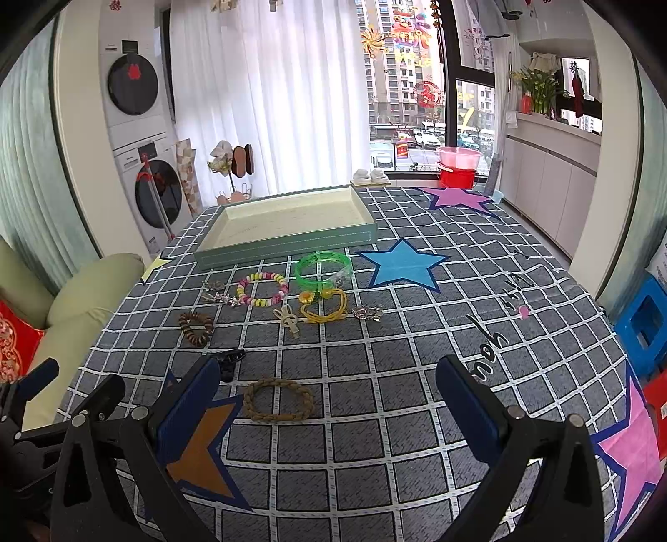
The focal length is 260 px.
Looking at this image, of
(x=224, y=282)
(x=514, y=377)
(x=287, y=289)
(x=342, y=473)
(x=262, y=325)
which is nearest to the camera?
(x=342, y=473)

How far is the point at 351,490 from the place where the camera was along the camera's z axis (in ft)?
0.446

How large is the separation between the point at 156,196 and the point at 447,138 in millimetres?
2180

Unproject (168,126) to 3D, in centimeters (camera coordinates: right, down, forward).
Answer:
(-126.4, -126.3, 146.6)

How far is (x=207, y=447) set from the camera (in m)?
0.165

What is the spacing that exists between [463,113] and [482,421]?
7.876 feet

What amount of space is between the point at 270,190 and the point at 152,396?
6.554 ft

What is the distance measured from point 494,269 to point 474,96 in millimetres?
2190

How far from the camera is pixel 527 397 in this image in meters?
0.162

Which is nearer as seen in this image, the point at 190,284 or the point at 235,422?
the point at 235,422

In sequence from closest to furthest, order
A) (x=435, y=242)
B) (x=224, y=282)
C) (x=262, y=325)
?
(x=262, y=325) < (x=224, y=282) < (x=435, y=242)

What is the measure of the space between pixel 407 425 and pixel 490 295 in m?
0.195

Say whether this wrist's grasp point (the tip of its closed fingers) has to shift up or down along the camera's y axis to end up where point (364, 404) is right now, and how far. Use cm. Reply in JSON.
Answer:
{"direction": "down", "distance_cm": 6.1}

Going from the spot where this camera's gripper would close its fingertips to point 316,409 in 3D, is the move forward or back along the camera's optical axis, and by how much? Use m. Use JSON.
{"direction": "forward", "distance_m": 0.064}

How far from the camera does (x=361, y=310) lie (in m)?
0.276

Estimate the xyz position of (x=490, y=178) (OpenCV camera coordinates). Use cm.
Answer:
(137.6, -89.3, 170.4)

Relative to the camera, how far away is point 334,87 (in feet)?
4.724

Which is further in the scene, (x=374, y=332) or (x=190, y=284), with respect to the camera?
(x=190, y=284)

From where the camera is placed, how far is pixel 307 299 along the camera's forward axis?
290mm

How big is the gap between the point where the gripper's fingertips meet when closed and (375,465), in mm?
103

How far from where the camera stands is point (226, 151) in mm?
1644

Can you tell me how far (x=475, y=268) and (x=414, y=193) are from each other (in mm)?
308

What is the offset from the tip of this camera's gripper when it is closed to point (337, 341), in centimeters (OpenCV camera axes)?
(1.0, 1.9, 11.8)

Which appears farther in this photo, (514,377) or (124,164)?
(124,164)

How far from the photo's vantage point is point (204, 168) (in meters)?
1.846

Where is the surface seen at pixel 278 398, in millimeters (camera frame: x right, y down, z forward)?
(-41, 98, 203)

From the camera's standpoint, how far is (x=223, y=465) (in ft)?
0.504
